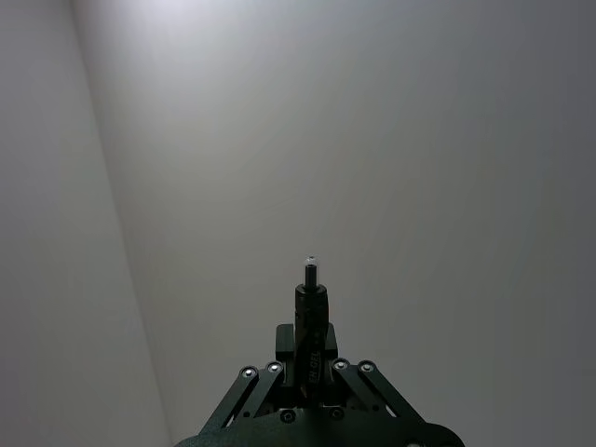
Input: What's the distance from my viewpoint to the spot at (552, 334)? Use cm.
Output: 33.8 cm
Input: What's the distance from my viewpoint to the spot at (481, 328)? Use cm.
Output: 37.7 cm
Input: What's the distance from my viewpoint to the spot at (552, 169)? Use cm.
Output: 32.2 cm
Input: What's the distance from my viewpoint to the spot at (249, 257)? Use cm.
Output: 60.7 cm
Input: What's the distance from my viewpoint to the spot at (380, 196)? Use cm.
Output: 42.8 cm
